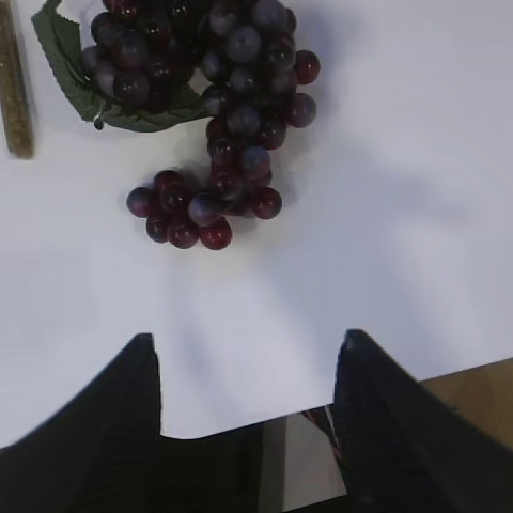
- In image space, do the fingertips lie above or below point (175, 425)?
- The fingertips appear above point (175, 425) in the photo.
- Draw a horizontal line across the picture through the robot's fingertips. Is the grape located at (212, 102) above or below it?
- In the picture, the grape located at (212, 102) is above the robot's fingertips.
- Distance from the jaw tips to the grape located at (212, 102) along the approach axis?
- 195 mm or so.
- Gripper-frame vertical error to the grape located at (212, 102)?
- Move the gripper 21 mm up.
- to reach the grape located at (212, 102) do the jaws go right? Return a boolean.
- False
